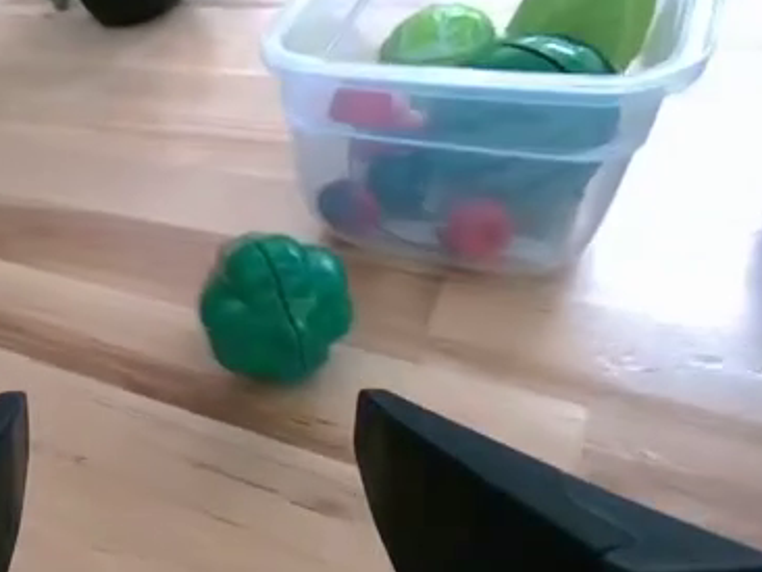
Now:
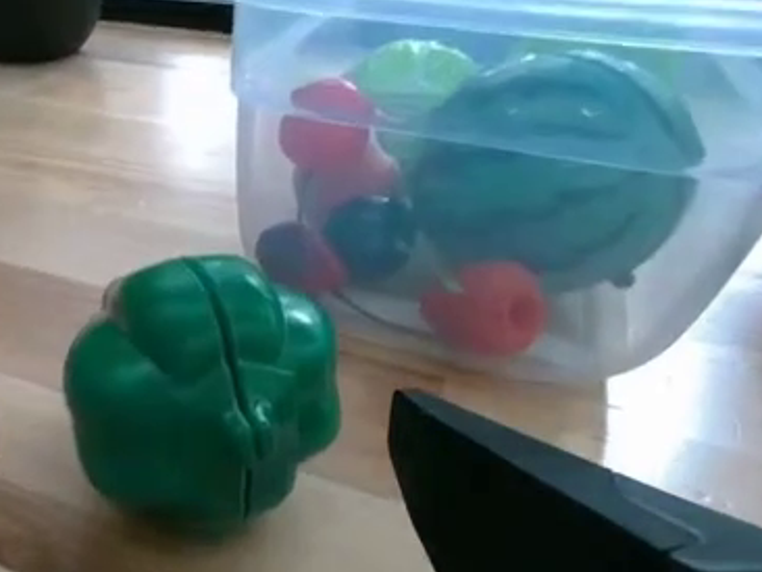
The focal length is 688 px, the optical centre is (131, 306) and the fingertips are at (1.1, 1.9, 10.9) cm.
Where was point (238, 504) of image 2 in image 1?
[298, 367]
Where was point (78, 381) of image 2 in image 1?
[206, 313]
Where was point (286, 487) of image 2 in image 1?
[325, 356]
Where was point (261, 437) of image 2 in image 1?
[301, 336]
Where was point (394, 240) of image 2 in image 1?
[415, 183]
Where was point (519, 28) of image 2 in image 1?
[449, 93]
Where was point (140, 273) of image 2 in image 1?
[235, 254]
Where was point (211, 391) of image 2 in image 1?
[274, 315]
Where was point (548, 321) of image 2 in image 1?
[515, 232]
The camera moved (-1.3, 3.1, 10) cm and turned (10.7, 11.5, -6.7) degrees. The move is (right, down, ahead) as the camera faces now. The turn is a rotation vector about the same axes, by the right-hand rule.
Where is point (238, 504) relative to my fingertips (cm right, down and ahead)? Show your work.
In image 1: (298, 367)
Lens distortion: small
With the camera's turn undone = (298, 367) rotated by (-10.7, -11.5, 6.7) degrees = (144, 508)
Parallax in x = 144 − 238 = -94 px
Pixels from centre = 144 − 131 = 13 px
Depth = (focal length × move right − pixels from centre × move ahead) ÷ parallax = (688 × (-1.3) − 13 × 10) ÷ (-94) = (-894.4 − 130) ÷ (-94) = -1024.4 ÷ (-94) = 10.9 cm
Right of the camera = (x − centre x) × depth ÷ focal length = (238 − 131) × 10.9 ÷ 688 = 1.7 cm
Down from the camera = (y − centre y) × depth ÷ focal length = (504 − 306) × 10.9 ÷ 688 = 3.1 cm
Offset = (right, down, depth) − fingertips = (1.7, 3.1, 10.9) − (1.1, 1.9, 10.9) = (0.6, 1.2, 0.0) cm
Would closing now pinch that exact spot? maybe
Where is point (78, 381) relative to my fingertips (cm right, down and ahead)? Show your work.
In image 1: (206, 313)
Lens distortion: small
With the camera's turn undone = (206, 313) rotated by (-10.7, -11.5, 6.7) degrees = (58, 444)
Parallax in y = 444 − 381 = 63 px
Pixels from centre = 444 − 306 = 138 px
Depth = (focal length × move down − pixels from centre × move ahead) ÷ parallax = (688 × 3.1 − 138 × 10) ÷ 63 = (2132.8 − 1380) ÷ 63 = 752.8 ÷ 63 = 11.9 cm
Right of the camera = (x − centre x) × depth ÷ focal length = (78 − 131) × 11.9 ÷ 688 = -0.9 cm
Down from the camera = (y − centre y) × depth ÷ focal length = (381 − 306) × 11.9 ÷ 688 = 1.3 cm
Offset = (right, down, depth) − fingertips = (-0.9, 1.3, 11.9) − (1.1, 1.9, 10.9) = (-2.0, -0.6, 1.0) cm
Would closing now pinch that exact spot? maybe
